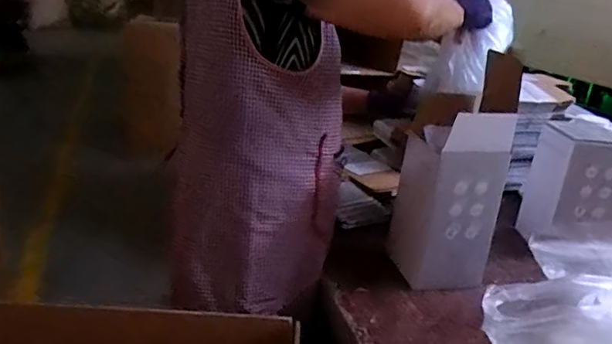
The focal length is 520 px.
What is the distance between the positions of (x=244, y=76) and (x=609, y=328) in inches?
21.87

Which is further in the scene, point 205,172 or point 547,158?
point 547,158

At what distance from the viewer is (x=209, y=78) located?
780 millimetres

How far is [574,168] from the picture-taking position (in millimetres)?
970

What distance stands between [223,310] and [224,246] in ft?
0.335

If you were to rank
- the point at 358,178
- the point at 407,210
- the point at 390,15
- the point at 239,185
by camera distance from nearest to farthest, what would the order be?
the point at 390,15, the point at 239,185, the point at 407,210, the point at 358,178

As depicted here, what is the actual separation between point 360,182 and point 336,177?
0.865ft

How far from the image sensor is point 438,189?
811 millimetres

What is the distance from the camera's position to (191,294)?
0.824 metres

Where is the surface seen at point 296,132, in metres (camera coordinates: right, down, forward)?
(-0.015, -0.062, 0.819)

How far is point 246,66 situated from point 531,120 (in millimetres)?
754

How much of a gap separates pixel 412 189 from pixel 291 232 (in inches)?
8.68

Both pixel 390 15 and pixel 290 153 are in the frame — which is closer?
pixel 390 15

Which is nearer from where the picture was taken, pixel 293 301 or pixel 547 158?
pixel 293 301

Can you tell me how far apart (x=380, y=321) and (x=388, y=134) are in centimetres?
66.4

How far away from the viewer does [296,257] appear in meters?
0.871

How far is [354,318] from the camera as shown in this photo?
774mm

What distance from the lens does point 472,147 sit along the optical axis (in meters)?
0.801

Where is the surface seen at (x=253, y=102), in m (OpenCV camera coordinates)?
(-0.078, -0.105, 0.779)

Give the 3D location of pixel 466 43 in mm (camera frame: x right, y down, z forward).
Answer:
(305, -244, 986)

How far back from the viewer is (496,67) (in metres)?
0.916

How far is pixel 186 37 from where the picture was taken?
78.2cm

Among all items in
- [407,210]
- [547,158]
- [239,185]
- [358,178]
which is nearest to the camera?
[239,185]
